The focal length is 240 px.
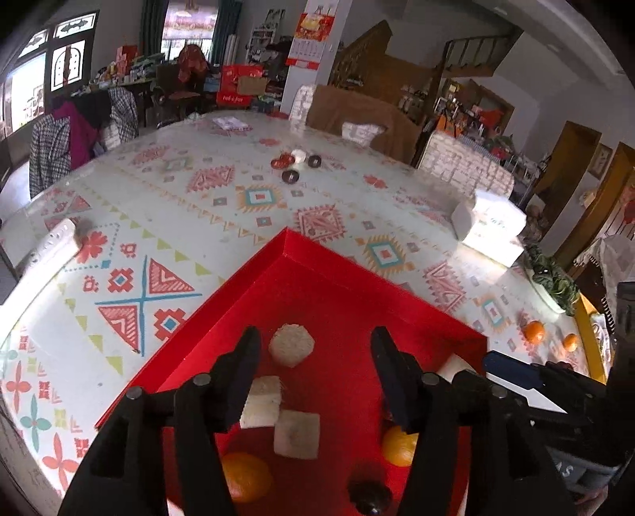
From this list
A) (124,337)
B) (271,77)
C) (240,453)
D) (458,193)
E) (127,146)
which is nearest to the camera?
(240,453)

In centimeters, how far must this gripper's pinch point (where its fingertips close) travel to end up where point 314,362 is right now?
6.2

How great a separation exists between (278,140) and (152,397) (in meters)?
0.547

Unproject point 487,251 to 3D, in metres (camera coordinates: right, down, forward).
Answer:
(0.310, -0.028, 0.364)

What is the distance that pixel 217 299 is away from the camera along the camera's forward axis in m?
0.168

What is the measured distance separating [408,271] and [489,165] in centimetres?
77.5

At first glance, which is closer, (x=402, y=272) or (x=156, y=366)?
(x=156, y=366)

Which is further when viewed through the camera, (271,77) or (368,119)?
(271,77)

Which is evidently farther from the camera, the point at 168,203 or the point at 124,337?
the point at 168,203

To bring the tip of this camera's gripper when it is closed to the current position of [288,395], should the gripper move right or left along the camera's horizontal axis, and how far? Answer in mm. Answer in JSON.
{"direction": "left", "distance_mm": 20}

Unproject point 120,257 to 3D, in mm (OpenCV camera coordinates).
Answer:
(-207, -11, 196)

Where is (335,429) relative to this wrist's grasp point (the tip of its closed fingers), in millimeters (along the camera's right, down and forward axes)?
(13, 80, 15)

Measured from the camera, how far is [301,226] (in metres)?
0.296

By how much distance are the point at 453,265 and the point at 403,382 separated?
30.4 centimetres

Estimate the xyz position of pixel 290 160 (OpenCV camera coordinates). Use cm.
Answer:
(-4.6, -18.6, 39.7)

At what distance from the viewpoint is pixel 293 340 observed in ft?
0.554

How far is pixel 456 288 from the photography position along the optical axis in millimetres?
289

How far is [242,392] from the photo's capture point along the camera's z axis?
8.1 centimetres

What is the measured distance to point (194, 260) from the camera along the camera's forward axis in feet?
0.726

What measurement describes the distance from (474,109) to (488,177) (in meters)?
2.458

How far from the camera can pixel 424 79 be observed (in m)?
2.713

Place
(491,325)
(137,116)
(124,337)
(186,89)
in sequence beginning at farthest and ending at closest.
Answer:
1. (186,89)
2. (137,116)
3. (491,325)
4. (124,337)

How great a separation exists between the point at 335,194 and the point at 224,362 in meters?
0.330

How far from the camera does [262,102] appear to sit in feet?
6.692

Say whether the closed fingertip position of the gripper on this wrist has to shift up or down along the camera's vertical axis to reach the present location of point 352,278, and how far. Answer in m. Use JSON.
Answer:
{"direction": "up", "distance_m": 0.025}

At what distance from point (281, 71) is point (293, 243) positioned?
268.2cm

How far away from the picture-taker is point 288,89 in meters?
2.013
